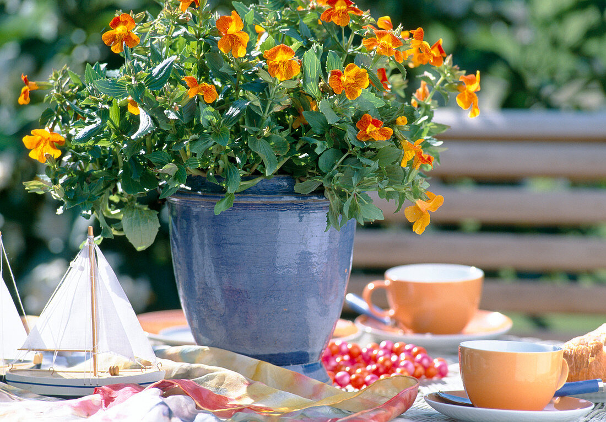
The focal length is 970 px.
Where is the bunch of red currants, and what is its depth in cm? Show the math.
Location: (379, 363)
Edges: (322, 362), (447, 363)
Size in pixels = sqrt((447 - 322)^2 + (363 - 362)^2) = 125 px
Actual size ≈ 12.4 cm
Depth = focal length * actual size / size in pixels = 970 * 12.4 / 125 = 96.2 cm
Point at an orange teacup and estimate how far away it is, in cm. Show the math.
Location: (430, 296)
Edges: (362, 295), (480, 295)
Size in pixels = 480 - 362 = 118 px
Actual size ≈ 12.6 cm
Depth = focal length * actual size / size in pixels = 970 * 12.6 / 118 = 103.6 cm
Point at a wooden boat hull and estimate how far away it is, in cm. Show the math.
Location: (76, 380)
Edges: (6, 383), (163, 378)
Size in pixels = sqrt((163 - 6)^2 + (383 - 378)^2) = 157 px
Actual size ≈ 13.1 cm
Depth = focal length * actual size / size in pixels = 970 * 13.1 / 157 = 80.9 cm
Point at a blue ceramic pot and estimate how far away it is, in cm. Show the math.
Location: (261, 271)
Edges: (188, 181), (326, 380)
Size in pixels = sqrt((326 - 188)^2 + (380 - 181)^2) = 242 px
Actual size ≈ 21.4 cm
Depth = focal length * actual size / size in pixels = 970 * 21.4 / 242 = 85.8 cm
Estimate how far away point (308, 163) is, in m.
0.842
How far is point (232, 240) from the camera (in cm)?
85.1
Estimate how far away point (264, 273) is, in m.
0.853
